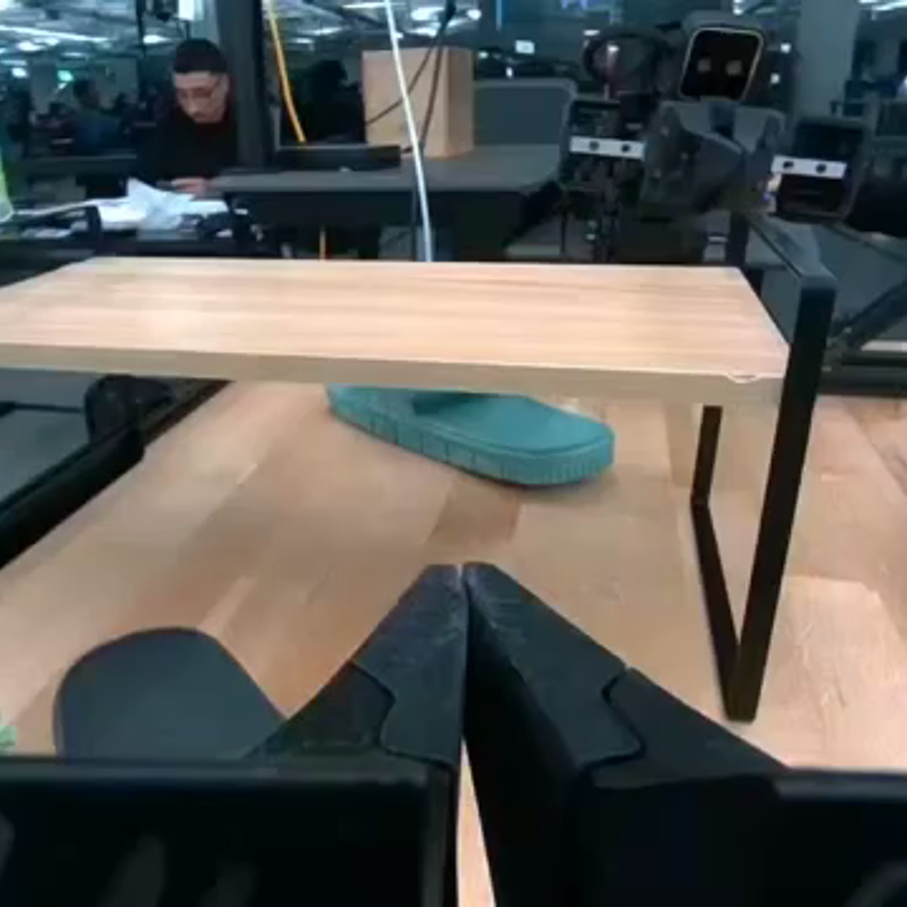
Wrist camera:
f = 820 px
Test item: indicate whether the ribbed teal slide is located left or right of the gripper.
A) left B) right
B) right
From the tips of the fingers, how far forward along the approach axis is the ribbed teal slide?
A) 28.9 cm B) 42.1 cm C) 13.6 cm D) 19.9 cm
B) 42.1 cm
